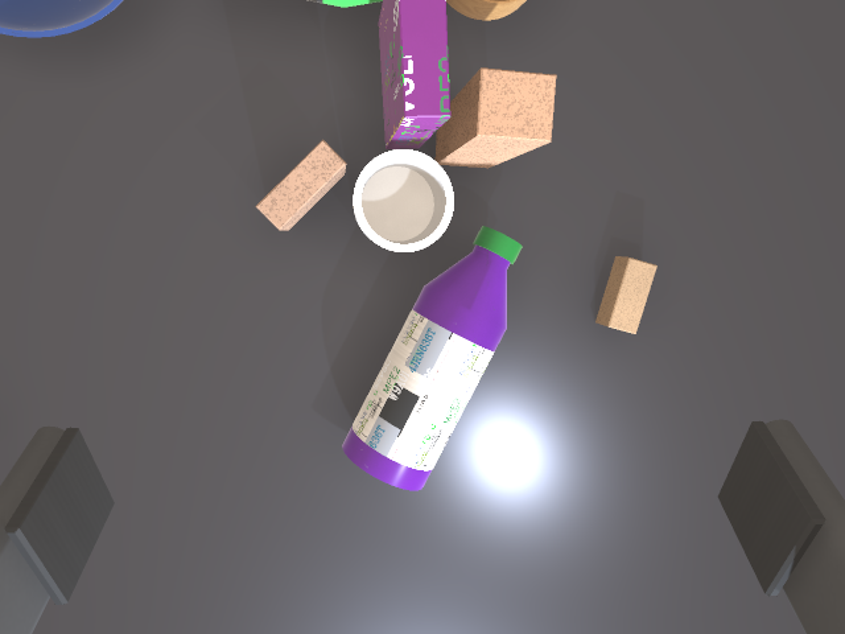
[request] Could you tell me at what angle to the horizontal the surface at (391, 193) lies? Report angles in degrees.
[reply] about 0 degrees
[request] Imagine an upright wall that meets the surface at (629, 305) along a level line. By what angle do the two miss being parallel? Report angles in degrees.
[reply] about 90 degrees
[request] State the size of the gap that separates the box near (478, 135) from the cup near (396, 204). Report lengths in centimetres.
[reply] about 0.7 cm
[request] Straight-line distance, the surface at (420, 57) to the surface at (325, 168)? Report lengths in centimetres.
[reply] about 8.3 cm
